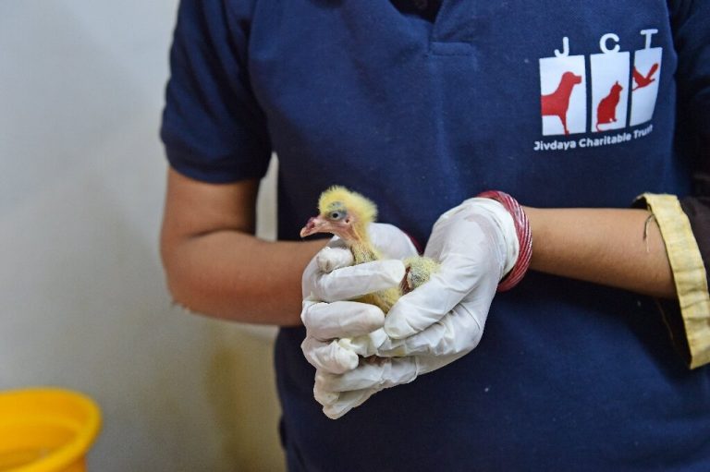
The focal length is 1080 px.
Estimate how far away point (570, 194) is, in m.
0.870
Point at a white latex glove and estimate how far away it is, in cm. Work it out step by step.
Location: (432, 307)
Edge pixels: (339, 416), (509, 214)
Apparent span = √((509 - 339)² + (416 - 214)²) = 264 px
True span ≈ 18.2 cm
Depth = focal length · true span / apparent span = 1080 · 18.2 / 264 = 74.5 cm
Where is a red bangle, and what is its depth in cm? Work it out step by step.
Location: (520, 235)
Edge pixels: (508, 194), (520, 281)
Apparent span = √((520 - 508)² + (281 - 194)²) = 88 px
True span ≈ 6.6 cm
Depth = focal length · true span / apparent span = 1080 · 6.6 / 88 = 81.0 cm
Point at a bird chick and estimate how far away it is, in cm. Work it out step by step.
Location: (357, 239)
Edge pixels: (321, 194), (410, 290)
Apparent span = √((410 - 321)² + (290 - 194)²) = 131 px
True span ≈ 9.1 cm
Depth = focal length · true span / apparent span = 1080 · 9.1 / 131 = 75.0 cm
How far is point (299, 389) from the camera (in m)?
0.968
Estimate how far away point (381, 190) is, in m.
0.866
